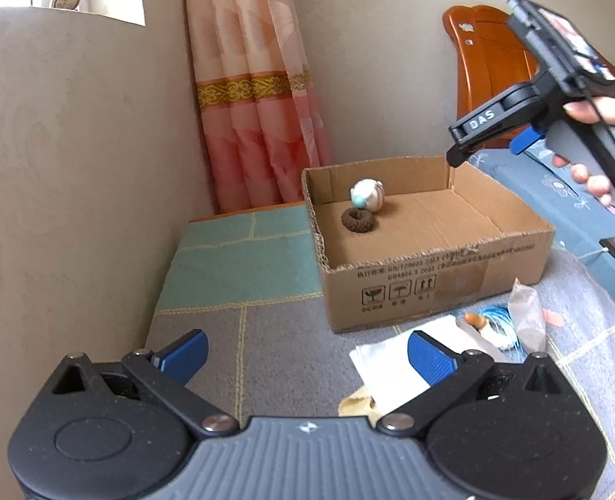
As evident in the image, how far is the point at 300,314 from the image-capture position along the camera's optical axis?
30.3 centimetres

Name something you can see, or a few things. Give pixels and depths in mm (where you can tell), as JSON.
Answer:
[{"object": "clear plastic bag", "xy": [525, 313]}, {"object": "open cardboard box", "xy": [443, 268], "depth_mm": 245}, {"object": "brown fuzzy ring", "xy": [358, 219]}]

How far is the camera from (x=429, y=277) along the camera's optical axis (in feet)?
0.82

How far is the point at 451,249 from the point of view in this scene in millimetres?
236

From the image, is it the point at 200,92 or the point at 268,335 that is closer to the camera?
the point at 268,335

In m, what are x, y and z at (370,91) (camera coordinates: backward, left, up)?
(-1.067, -0.246, 0.618)

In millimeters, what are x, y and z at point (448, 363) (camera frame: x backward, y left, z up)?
(-96, -50, -40)

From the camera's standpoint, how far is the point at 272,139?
73.8cm

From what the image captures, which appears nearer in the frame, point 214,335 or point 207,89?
point 214,335

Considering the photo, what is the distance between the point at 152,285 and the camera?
354 millimetres

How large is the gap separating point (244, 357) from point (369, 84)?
3.675ft

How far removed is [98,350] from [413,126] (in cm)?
128.7

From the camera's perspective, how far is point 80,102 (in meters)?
0.22

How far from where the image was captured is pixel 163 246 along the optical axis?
414 millimetres

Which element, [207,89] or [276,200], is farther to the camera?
[276,200]

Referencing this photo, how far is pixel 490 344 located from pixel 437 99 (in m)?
1.20

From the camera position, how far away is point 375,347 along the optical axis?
0.697 ft

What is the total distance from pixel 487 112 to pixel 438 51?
1.10 meters
